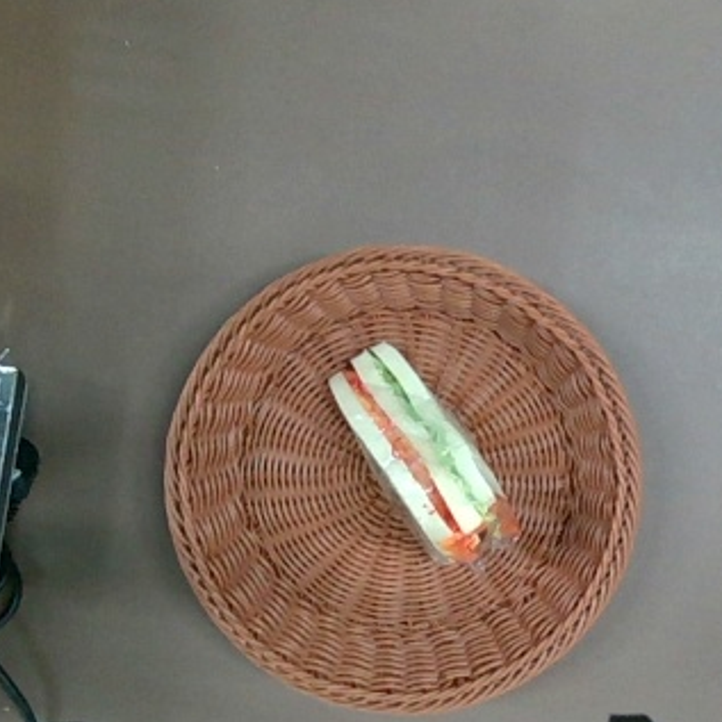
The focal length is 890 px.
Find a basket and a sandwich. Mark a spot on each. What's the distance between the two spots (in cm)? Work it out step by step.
Basket: pixel (249, 606), depth ~ 56.5 cm
Sandwich: pixel (417, 449), depth ~ 49.8 cm
Gap in the image plane ~ 15.1 cm
Depth gap = 56.5 - 49.8 = 6.7 cm
Total distance = sqrt(gap in the image plane**2 + depth gap**2) = sqrt(15.1**2 + 6.7**2) = 16.5 cm
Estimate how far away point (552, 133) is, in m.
0.57
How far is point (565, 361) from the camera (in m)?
0.55
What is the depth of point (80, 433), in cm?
58.7
